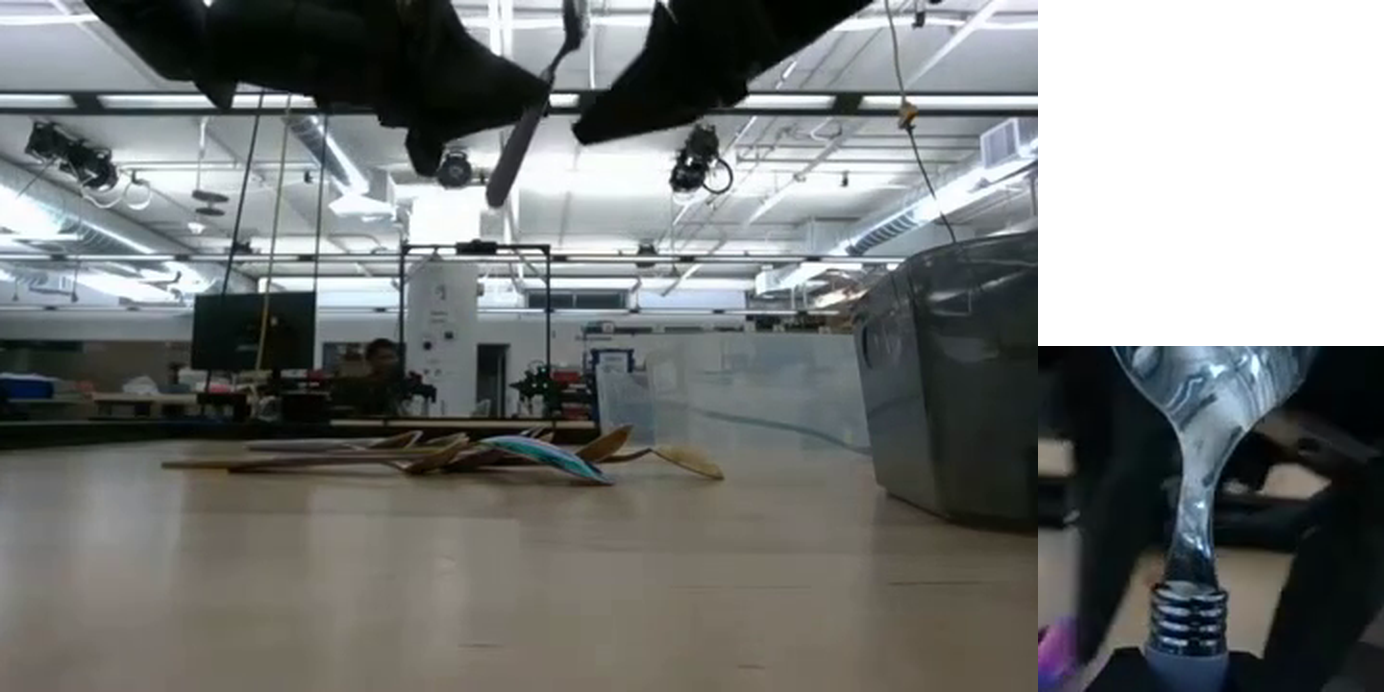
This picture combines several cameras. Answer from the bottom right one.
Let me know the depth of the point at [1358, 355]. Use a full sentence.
From where the picture was taken, the point at [1358, 355] is about 0.177 m away.

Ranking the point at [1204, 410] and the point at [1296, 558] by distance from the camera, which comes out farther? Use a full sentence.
Of the point at [1204, 410] and the point at [1296, 558], the camera is farther from the point at [1296, 558].

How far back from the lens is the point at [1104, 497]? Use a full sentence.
From the lens, the point at [1104, 497] is about 0.146 m away.

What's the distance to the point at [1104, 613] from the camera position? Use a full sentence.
The distance between the camera and the point at [1104, 613] comes out to 0.139 m.

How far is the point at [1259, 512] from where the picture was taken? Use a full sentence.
The point at [1259, 512] has a depth from the camera of 0.614 m.

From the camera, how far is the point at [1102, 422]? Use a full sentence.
The distance from the camera to the point at [1102, 422] is 0.168 m.

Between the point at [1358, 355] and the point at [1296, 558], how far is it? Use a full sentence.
Taking depth into account, the point at [1296, 558] and the point at [1358, 355] are 0.055 m apart.

